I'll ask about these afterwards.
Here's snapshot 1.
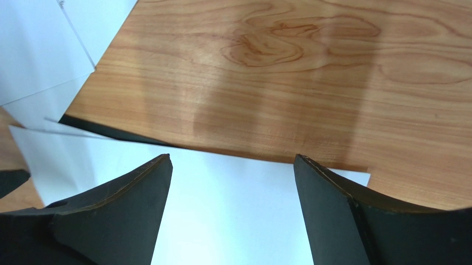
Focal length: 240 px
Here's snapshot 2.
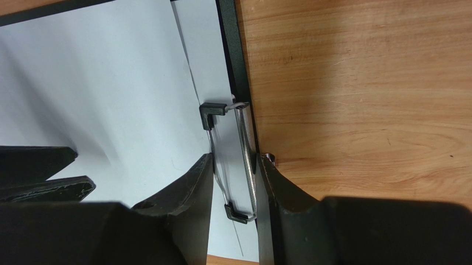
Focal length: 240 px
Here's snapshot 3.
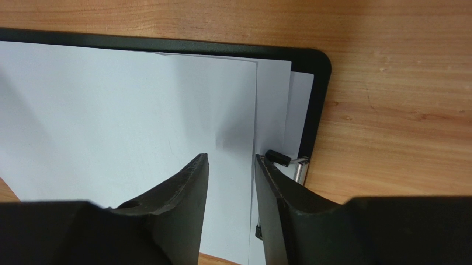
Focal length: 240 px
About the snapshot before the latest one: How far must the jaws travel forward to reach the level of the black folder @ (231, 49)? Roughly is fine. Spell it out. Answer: one inch
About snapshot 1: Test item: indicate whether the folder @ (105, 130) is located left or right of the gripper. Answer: left
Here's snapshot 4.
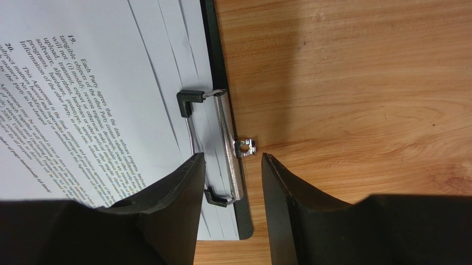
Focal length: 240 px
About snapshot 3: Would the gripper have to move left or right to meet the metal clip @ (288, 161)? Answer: right
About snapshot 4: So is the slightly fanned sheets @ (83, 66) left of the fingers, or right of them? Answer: left
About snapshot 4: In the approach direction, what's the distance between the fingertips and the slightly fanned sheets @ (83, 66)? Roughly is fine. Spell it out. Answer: one inch
